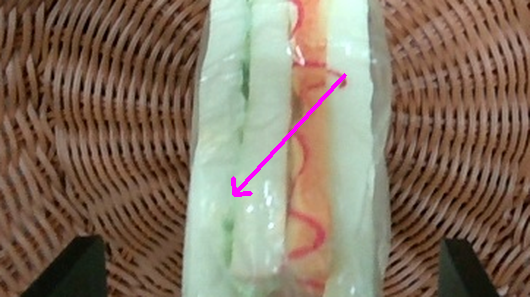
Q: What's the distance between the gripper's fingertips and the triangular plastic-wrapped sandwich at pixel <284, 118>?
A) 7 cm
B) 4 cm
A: B
